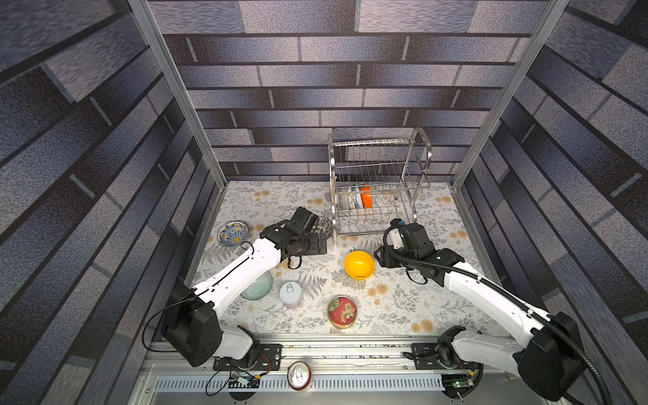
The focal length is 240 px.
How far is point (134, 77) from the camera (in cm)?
70.2
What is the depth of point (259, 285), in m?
0.89
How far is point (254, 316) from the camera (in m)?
0.84
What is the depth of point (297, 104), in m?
0.96
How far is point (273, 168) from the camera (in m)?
1.21
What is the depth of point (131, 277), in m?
0.70
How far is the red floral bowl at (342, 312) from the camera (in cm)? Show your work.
Actual size ~ 10.2 cm
Edges: (327, 312), (358, 312)
Size in pixels = 358 - 327 = 31 px
Distance from the camera = focal length * actual size / size in pixels = 240 * 10.2 / 31 = 79.0 cm
